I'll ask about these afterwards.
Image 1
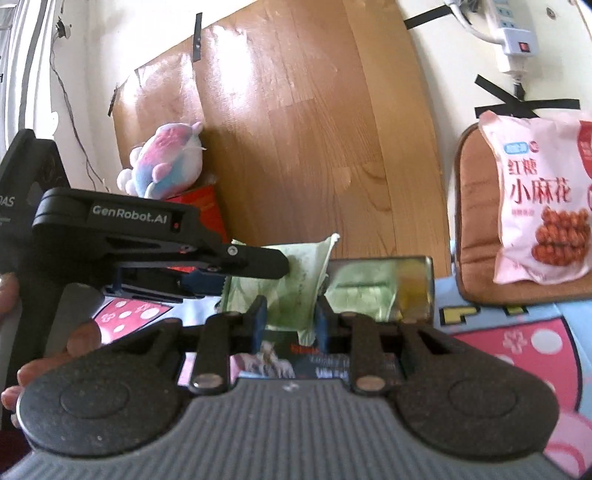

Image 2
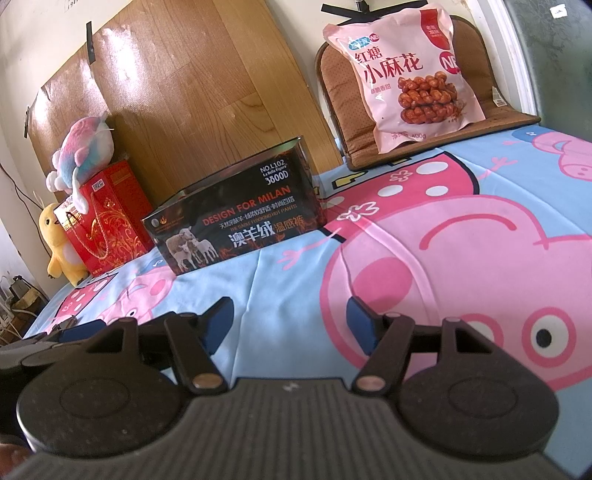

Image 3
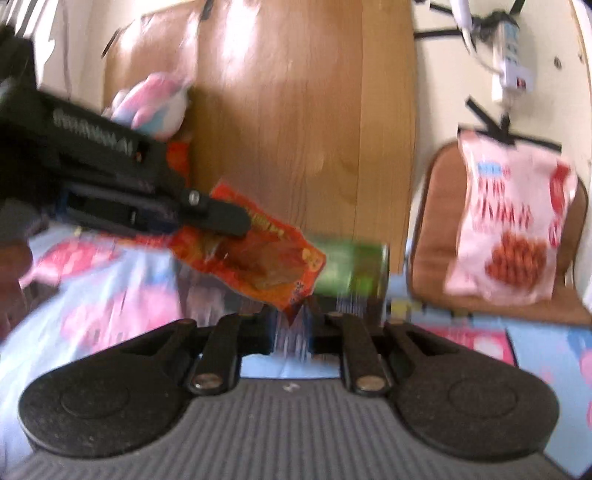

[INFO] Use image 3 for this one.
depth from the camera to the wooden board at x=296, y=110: 430 mm
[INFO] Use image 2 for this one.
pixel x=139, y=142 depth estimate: 542 mm
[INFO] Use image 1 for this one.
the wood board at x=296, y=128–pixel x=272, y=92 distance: 84 mm
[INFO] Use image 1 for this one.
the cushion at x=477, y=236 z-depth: 338 mm
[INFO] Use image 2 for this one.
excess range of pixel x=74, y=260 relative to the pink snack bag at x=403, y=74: 265 mm
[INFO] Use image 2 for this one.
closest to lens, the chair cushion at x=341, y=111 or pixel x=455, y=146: pixel x=455, y=146
